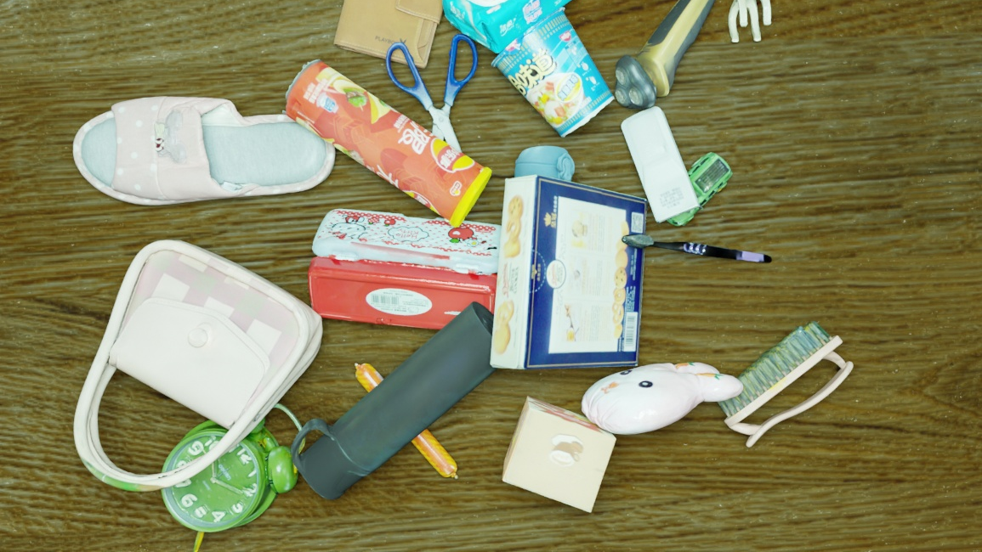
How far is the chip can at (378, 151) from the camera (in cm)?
81.2
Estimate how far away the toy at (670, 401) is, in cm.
80.1
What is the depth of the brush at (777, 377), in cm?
82.8
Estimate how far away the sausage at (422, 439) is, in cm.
83.4
